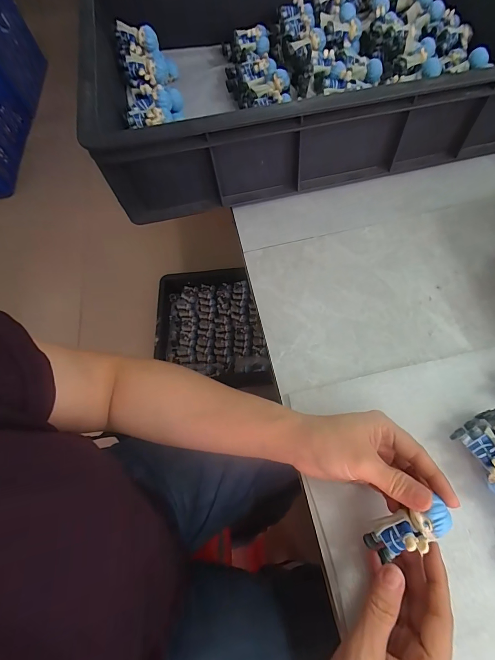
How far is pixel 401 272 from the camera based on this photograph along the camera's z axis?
0.368m

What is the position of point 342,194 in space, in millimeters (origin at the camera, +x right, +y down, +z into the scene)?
(136, -189, 424)

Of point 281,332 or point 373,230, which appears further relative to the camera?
point 373,230

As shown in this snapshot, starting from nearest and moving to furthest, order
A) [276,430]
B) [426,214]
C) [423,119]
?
[276,430]
[423,119]
[426,214]

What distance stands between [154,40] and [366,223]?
1.394ft

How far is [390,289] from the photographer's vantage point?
1.183 feet

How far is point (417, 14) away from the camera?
48.8cm

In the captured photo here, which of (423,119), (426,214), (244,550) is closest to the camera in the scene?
(423,119)

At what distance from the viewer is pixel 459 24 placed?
0.453 meters

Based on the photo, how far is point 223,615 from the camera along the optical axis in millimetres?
423

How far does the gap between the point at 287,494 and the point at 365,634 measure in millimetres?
361

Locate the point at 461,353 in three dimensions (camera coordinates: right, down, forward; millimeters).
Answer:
(228, 24, 313)

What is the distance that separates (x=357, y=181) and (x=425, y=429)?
1.102 feet

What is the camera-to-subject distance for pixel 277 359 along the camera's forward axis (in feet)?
1.118

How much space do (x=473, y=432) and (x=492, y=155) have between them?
429 millimetres

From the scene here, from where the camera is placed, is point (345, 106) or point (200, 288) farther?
point (200, 288)

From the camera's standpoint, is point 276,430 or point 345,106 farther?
point 345,106

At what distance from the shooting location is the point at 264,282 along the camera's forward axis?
38.1 cm

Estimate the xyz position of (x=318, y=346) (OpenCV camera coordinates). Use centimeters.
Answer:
(8.1, 1.8, 34.3)

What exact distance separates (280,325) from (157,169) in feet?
0.726

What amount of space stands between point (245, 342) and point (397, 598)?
3.034 ft

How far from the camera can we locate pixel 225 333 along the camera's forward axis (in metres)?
1.138

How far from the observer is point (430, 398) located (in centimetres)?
30.1
